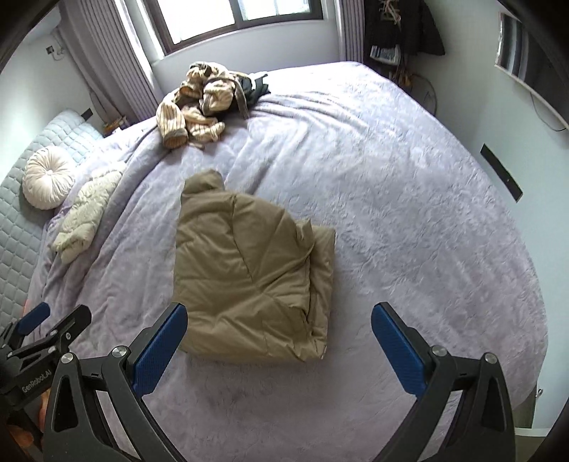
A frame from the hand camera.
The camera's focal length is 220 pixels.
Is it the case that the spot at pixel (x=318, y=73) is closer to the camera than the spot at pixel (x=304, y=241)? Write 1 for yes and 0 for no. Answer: 0
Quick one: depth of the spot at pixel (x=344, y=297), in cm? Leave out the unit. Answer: 40.4
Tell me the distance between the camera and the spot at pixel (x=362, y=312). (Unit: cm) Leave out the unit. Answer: 38.2
